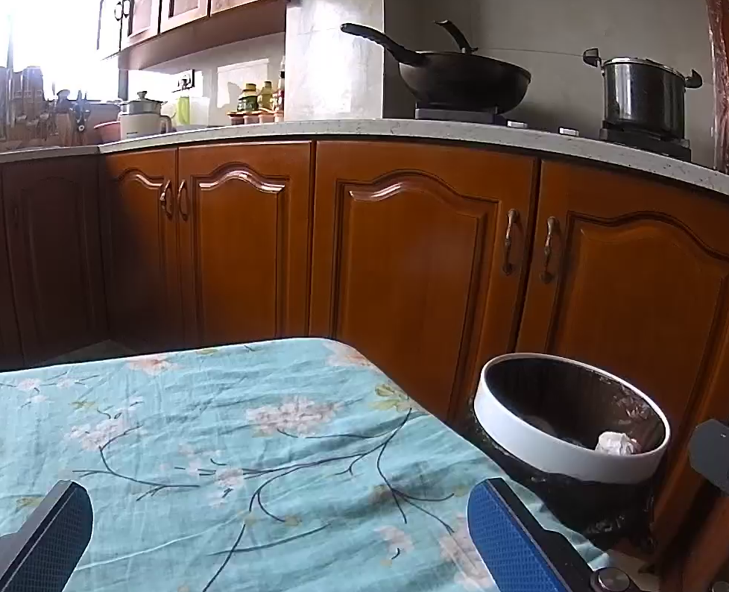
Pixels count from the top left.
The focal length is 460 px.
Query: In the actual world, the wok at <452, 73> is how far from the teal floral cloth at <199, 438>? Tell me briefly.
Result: roughly 0.906 m
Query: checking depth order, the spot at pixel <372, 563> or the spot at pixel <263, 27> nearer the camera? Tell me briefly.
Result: It looks like the spot at pixel <372, 563> is nearer.
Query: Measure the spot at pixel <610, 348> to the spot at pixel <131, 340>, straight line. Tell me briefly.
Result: The distance is about 1.433 m.
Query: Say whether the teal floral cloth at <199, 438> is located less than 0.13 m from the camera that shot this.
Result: no
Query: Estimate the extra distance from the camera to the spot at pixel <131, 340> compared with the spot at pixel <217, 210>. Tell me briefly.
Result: Something like 0.331 m.
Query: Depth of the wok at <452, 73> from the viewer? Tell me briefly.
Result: Close to 0.921 m.
